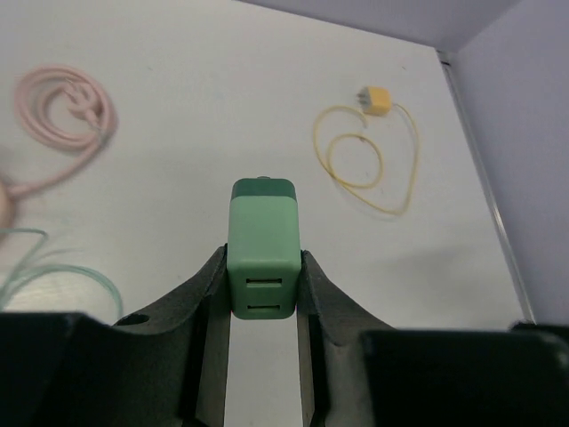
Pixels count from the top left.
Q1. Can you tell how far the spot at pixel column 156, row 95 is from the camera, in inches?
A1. 17.4 inches

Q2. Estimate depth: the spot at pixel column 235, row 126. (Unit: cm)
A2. 48.0 centimetres

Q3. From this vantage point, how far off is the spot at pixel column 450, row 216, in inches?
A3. 24.5 inches

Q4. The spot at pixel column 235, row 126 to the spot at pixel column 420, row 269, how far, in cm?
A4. 36.3 centimetres

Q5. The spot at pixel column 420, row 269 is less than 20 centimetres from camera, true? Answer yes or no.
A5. no

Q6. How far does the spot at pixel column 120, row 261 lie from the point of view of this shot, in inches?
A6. 14.6 inches

